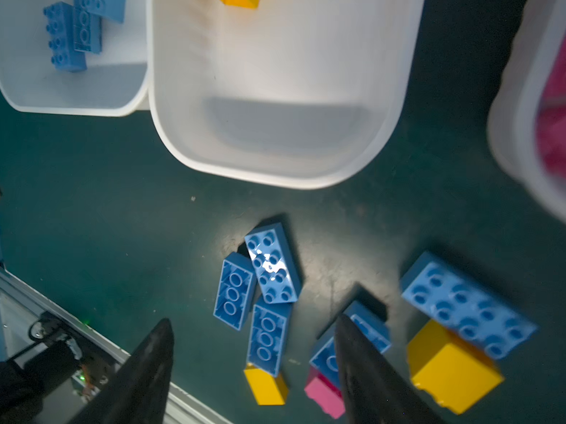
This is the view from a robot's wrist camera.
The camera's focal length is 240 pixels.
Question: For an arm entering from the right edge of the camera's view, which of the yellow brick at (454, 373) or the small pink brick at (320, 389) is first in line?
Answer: the yellow brick

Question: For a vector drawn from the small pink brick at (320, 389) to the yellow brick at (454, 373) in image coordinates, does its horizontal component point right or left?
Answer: right

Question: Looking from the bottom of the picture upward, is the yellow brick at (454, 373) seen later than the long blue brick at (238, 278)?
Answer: no

